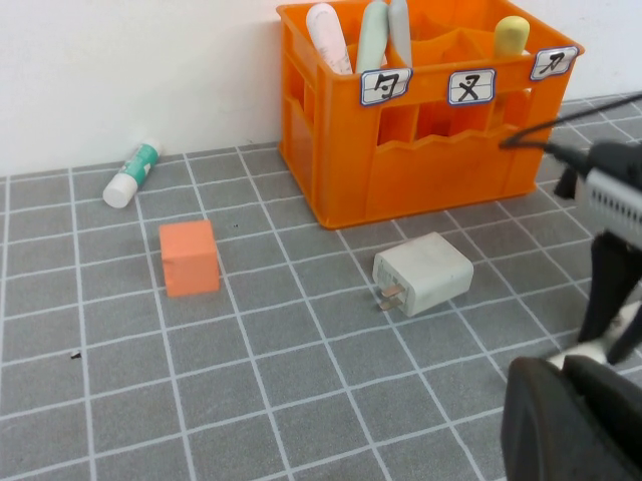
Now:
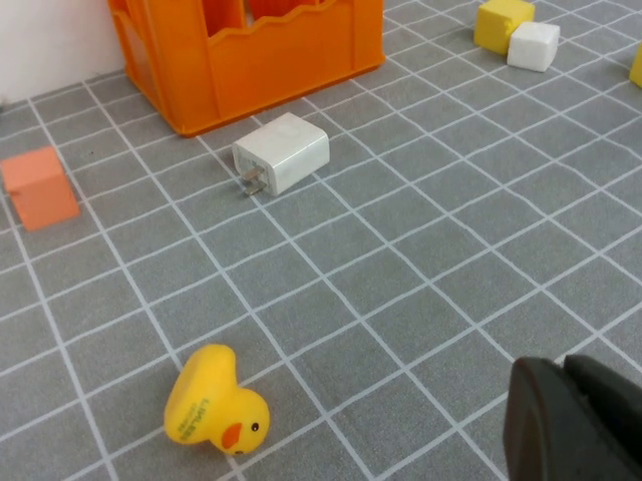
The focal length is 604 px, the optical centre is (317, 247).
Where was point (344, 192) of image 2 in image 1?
[479, 330]
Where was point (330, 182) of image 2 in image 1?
[466, 314]
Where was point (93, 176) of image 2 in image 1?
[235, 252]
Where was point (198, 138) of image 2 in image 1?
[337, 233]
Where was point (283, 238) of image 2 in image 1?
[412, 367]
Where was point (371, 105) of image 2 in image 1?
[516, 235]
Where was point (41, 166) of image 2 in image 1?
[197, 241]
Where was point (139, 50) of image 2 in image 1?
[303, 138]
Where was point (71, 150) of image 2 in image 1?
[218, 218]
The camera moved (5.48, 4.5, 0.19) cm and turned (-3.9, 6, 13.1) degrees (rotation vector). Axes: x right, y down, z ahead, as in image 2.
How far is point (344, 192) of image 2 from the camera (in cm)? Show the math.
In image 1: (479, 330)
Lens distortion: small
With the camera's turn undone = (479, 330) rotated by (3.9, -6, -13.1) degrees = (422, 257)
Shift in x = 422 - 344 = 78 px
Pixels from centre = 422 - 317 = 105 px
Depth = (focal length * move right - pixels from centre * move ahead) / shift = (604 * 5.48 - 105 * 0.19) / 78 = (3309.92 - 19.95) / 78 = 3289.97 / 78 = 42.2 cm
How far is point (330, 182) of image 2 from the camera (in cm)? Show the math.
In image 1: (466, 314)
Lens distortion: small
With the camera's turn undone = (466, 314) rotated by (3.9, -6, -13.1) degrees = (407, 244)
Shift in x = 407 - 330 = 77 px
Pixels from centre = 407 - 317 = 90 px
Depth = (focal length * move right - pixels from centre * move ahead) / shift = (604 * 5.48 - 90 * 0.19) / 77 = (3309.92 - 17.1) / 77 = 3292.82 / 77 = 42.8 cm
